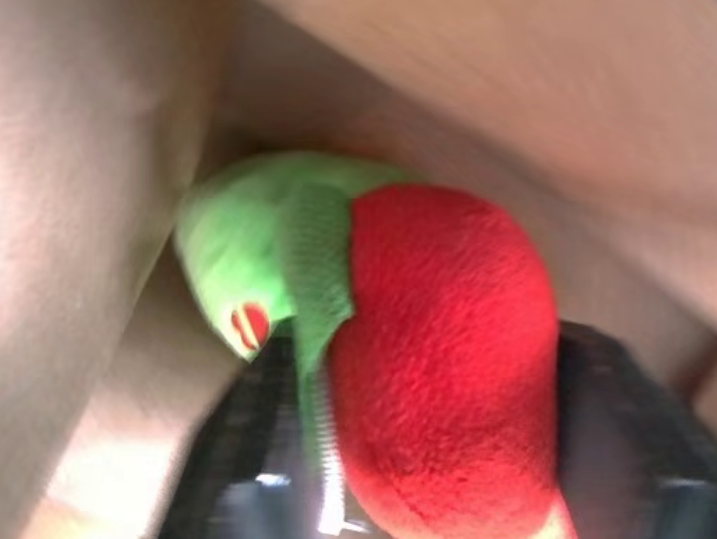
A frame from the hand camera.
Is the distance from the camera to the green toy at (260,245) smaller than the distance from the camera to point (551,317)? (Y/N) N.
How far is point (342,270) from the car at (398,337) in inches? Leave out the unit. Not in view.
